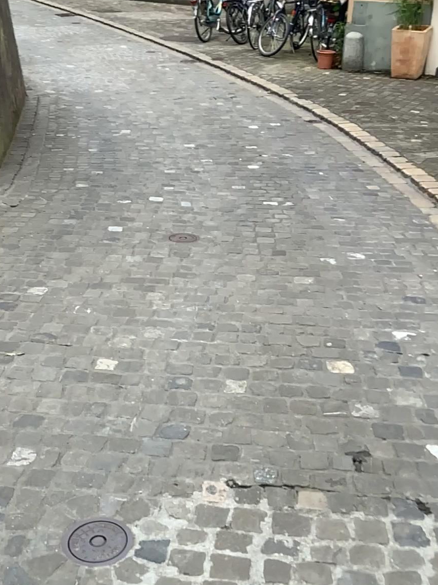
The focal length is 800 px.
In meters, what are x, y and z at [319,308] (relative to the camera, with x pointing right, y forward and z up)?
(0.46, 3.69, -0.07)

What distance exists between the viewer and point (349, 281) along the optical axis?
4.00 m

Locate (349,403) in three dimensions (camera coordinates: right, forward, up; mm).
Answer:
(462, 2906, -391)

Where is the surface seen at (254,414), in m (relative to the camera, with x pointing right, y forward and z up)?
(0.12, 2.82, -0.42)

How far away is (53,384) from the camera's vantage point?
9.70ft

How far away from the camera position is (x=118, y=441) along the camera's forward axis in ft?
8.64

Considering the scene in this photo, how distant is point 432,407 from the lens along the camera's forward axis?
2.89 meters

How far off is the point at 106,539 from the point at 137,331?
1.32m

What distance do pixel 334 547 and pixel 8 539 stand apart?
2.86ft

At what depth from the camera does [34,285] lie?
3.82m

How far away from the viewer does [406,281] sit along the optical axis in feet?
13.2

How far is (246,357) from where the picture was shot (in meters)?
3.22

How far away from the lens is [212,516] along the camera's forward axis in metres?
2.28

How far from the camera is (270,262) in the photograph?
4.24 meters
